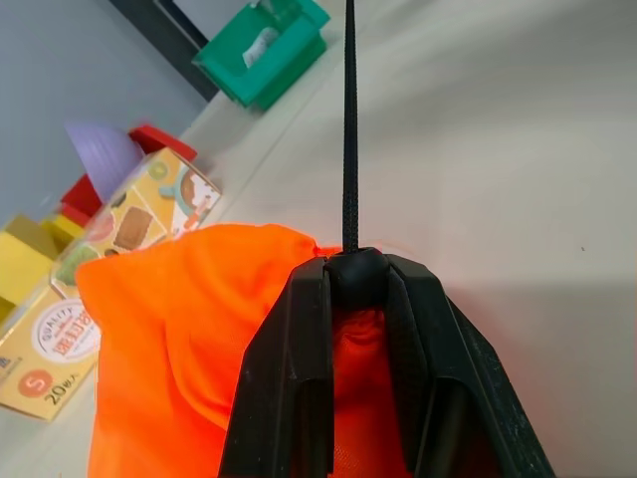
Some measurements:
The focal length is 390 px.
The picture puts the point at column 408, row 57 at a depth of 26.9 centimeters.
The estimated distance from the point at column 290, row 330 to the point at column 116, row 219 is 27.0 centimeters.
The point at column 290, row 330 is at a depth of 6.9 centimeters.
Of the point at column 116, row 219 and the point at column 291, row 332, the more remote from the camera is the point at column 116, row 219.
